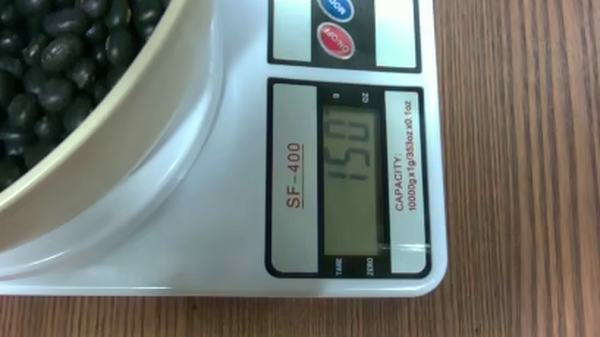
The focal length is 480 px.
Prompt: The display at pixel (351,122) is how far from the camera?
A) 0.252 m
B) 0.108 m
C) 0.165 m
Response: C)

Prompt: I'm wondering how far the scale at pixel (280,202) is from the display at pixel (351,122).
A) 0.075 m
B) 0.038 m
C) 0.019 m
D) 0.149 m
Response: B)

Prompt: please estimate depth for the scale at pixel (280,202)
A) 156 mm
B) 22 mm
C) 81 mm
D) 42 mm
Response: A)

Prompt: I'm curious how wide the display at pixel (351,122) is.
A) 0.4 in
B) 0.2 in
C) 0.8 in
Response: C)

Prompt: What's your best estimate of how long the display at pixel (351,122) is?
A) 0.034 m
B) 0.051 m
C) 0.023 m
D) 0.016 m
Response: B)

